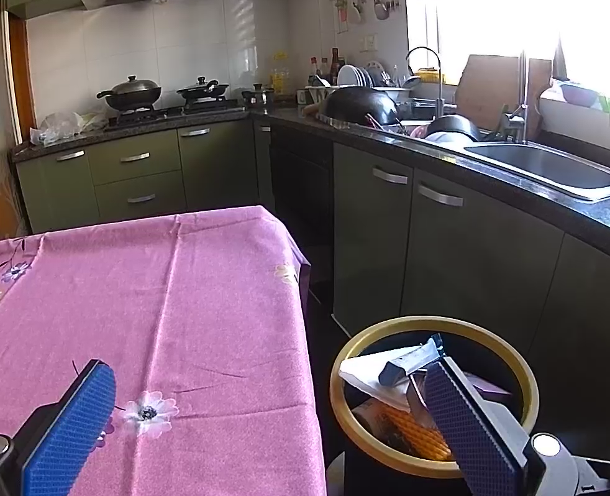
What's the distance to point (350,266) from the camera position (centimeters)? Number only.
124
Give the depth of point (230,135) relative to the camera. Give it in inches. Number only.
74
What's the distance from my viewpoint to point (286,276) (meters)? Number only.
0.49
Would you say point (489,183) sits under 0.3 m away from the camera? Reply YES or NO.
NO
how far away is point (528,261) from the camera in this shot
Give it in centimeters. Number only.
58
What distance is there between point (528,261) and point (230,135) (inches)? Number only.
64
